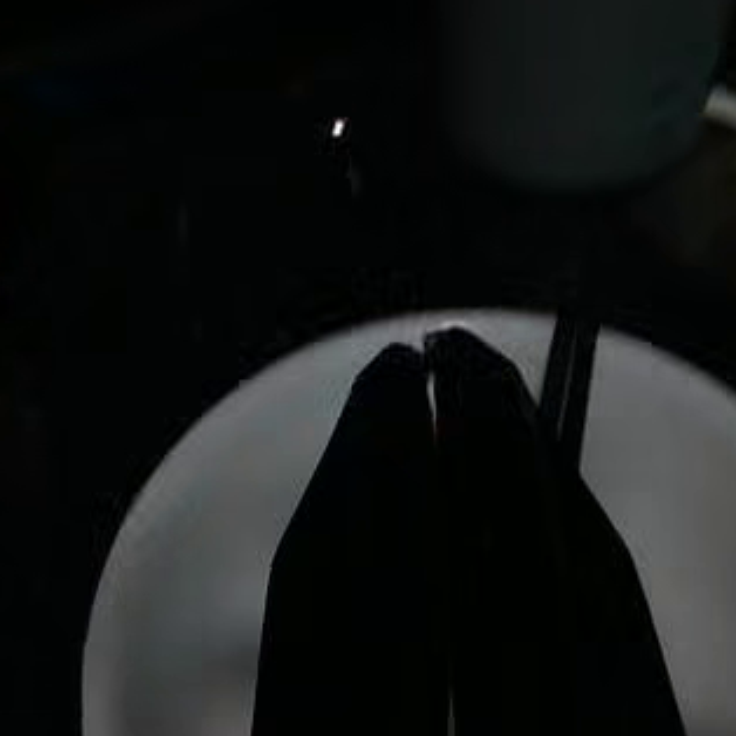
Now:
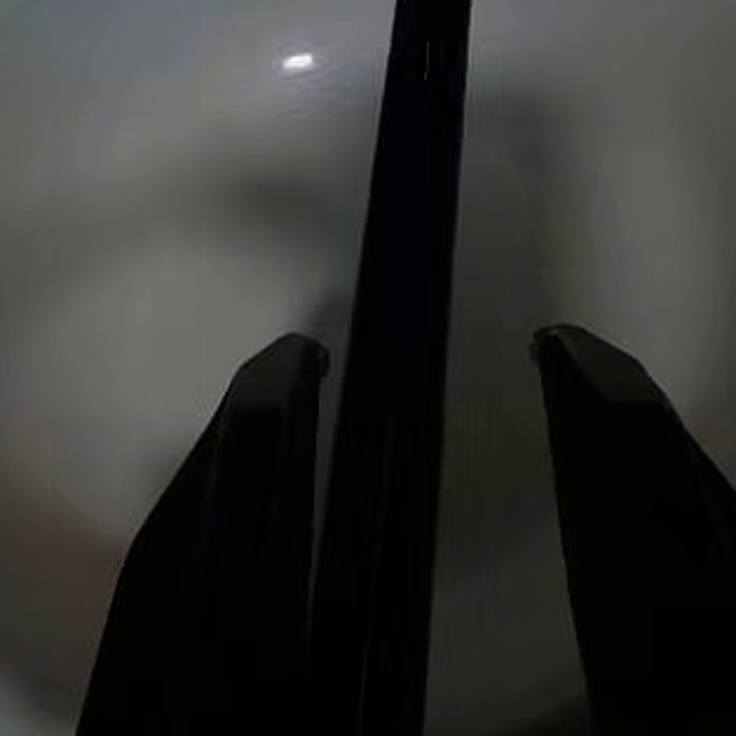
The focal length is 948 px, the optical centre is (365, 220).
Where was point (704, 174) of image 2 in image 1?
out of view
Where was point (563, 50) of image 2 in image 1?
[652, 518]
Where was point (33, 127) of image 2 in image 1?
[257, 523]
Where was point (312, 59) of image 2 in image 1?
hidden
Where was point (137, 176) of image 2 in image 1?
hidden
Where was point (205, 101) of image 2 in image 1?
hidden
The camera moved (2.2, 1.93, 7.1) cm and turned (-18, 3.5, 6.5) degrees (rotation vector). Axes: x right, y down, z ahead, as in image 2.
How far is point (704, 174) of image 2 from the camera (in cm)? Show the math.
Same point in image 1: out of view, so can't triangulate
Estimated depth ≈ 14.0 cm
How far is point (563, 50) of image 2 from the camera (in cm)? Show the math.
Same point in image 1: (652, 518)
Lens distortion: small
Corrected for the turn = (652, 518) rotated by (18, -3.5, -6.5) degrees = (593, 180)
Shift in y = 180 - 50 = 130 px
Pixels from centre = 180 - 220 = -40 px
Depth = (focal length × move down - pixels from centre × move ahead) / shift = (948 × 1.93 - (-40) × 7.1) / 130 = (1829.64 - (-284)) / 130 = 2113.64 / 130 = 16.3 cm
